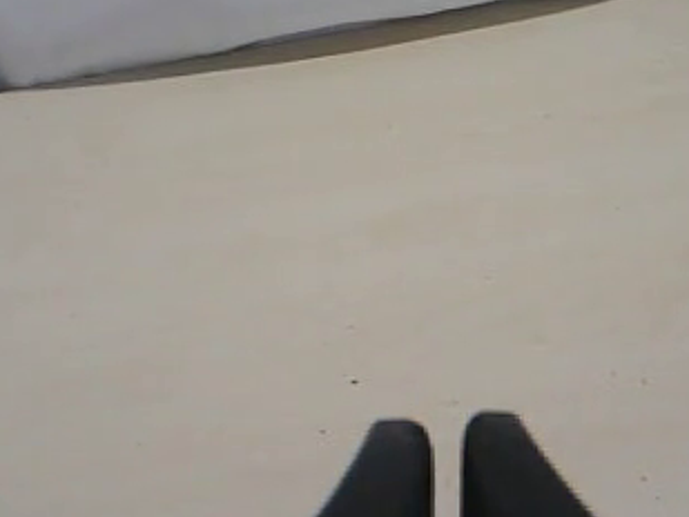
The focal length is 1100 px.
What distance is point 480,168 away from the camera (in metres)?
0.530

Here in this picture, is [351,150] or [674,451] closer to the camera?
[674,451]

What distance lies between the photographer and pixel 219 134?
0.620 metres

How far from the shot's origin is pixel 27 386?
459 millimetres

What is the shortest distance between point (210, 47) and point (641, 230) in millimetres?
329

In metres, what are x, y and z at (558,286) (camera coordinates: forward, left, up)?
(0.442, -0.087, -0.011)

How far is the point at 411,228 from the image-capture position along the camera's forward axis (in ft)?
1.640

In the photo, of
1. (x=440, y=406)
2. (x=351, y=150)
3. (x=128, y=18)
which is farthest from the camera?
(x=128, y=18)

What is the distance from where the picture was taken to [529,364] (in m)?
0.406

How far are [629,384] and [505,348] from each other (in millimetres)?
51

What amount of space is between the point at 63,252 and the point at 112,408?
13.3cm

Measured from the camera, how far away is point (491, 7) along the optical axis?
0.690 meters

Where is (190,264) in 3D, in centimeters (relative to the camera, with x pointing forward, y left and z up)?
(51.2, 7.1, -0.3)

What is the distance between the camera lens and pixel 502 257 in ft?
1.528

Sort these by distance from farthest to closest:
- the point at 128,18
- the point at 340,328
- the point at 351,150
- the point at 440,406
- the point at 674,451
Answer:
the point at 128,18 > the point at 351,150 > the point at 340,328 > the point at 440,406 > the point at 674,451

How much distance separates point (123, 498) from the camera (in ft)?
1.291

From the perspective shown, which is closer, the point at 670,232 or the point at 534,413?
the point at 534,413

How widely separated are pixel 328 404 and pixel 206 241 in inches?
5.63

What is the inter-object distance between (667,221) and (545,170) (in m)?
0.075

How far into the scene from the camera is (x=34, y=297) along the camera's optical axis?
51.5 centimetres

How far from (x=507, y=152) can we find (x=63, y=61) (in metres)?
0.308

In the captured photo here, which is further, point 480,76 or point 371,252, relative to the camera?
point 480,76

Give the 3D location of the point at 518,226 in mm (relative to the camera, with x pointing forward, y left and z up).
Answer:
(482, -77, 14)
